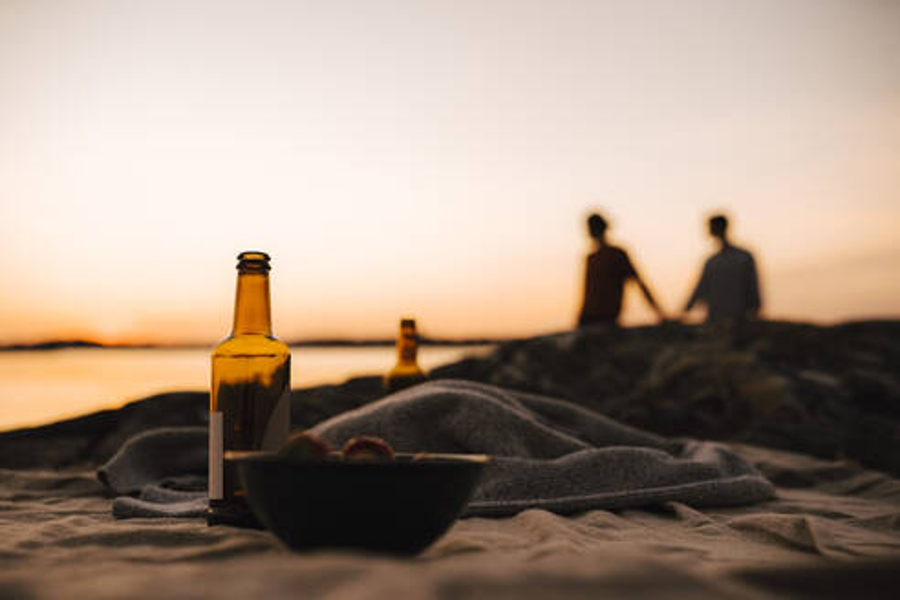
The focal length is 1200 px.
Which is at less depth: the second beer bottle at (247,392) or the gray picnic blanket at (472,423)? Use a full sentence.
Looking at the second beer bottle at (247,392) and the gray picnic blanket at (472,423), the camera sits closer to the second beer bottle.
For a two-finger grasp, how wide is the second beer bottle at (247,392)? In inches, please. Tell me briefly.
The second beer bottle at (247,392) has a width of 2.6in.
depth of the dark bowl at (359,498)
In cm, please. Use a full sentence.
The distance from the camera to the dark bowl at (359,498) is 80.5cm.
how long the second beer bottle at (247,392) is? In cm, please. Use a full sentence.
Based on the photo, the length of the second beer bottle at (247,392) is estimated at 22.9cm.
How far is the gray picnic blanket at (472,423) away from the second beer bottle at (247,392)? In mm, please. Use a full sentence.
The actual distance between the gray picnic blanket at (472,423) and the second beer bottle at (247,392) is close to 311mm.
